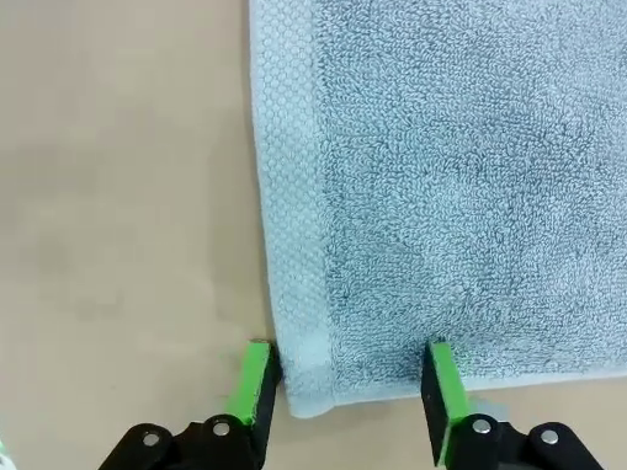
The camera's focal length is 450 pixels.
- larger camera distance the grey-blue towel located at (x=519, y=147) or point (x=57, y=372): point (x=57, y=372)
